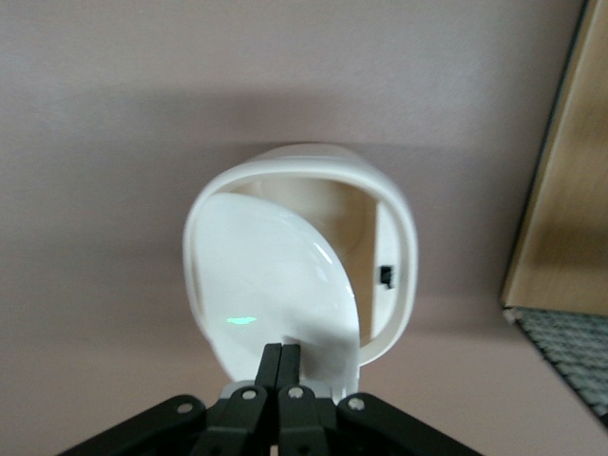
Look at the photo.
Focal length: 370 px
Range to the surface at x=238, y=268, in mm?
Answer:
185
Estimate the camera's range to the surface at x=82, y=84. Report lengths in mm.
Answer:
311
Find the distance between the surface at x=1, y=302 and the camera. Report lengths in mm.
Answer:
388
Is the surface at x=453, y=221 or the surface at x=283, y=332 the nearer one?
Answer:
surface at x=283, y=332
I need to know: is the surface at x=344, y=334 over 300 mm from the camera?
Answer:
No.
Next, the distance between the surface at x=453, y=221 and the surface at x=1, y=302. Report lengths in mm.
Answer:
471
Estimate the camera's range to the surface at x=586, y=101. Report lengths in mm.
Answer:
273
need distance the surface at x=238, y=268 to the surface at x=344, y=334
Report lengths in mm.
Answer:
62
